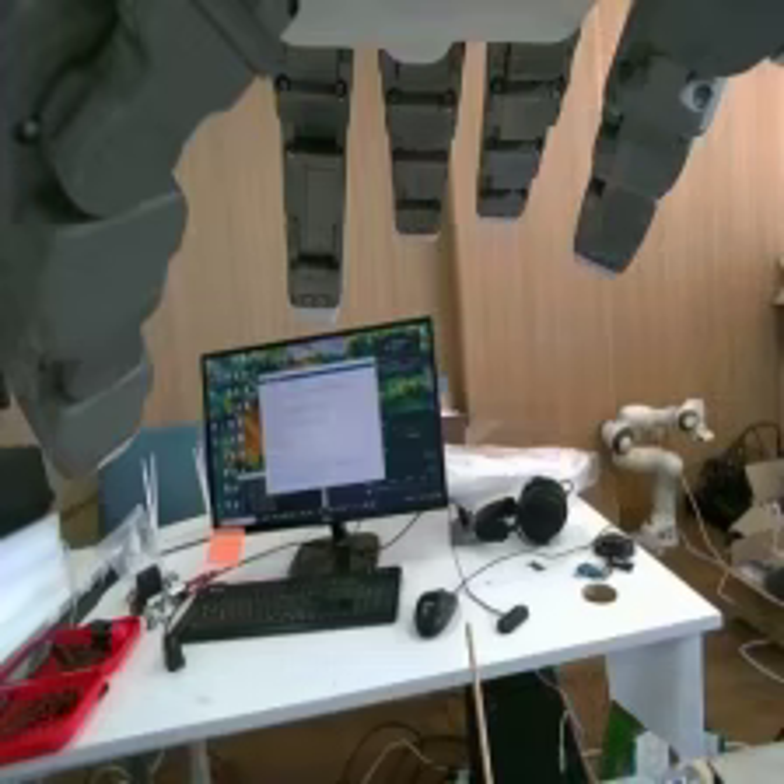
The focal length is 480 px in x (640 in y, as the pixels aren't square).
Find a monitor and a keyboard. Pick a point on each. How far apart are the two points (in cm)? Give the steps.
Monitor: pixel (337, 428), depth ≈ 107.0 cm
Keyboard: pixel (222, 610), depth ≈ 94.1 cm
Difference across the image ≈ 33.8 cm
Depth difference = 107.0 - 94.1 = 12.9 cm
Distance = sqrt(difference across the image^2 + depth difference^2) = sqrt(33.8^2 + 12.9^2) = 36.2 cm
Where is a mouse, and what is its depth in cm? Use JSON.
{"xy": [435, 610], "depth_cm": 81.9}
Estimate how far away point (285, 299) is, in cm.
278.9
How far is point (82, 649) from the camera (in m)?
0.89
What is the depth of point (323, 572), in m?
1.03
